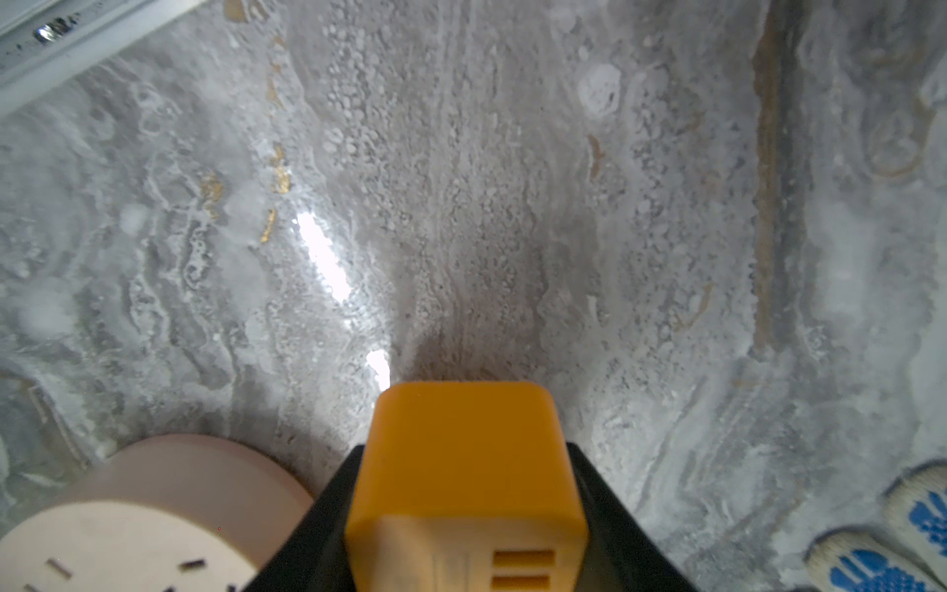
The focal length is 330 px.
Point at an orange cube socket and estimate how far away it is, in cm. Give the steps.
Location: (468, 519)
Edge pixels: (355, 487), (576, 487)
Size in pixels = 576 - 355 = 221 px
Actual size ≈ 4.5 cm
Depth = focal length * actual size / size in pixels = 330 * 4.5 / 221 = 6.7 cm
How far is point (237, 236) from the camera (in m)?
0.09
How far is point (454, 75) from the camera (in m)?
0.08
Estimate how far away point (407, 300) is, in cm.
9.8
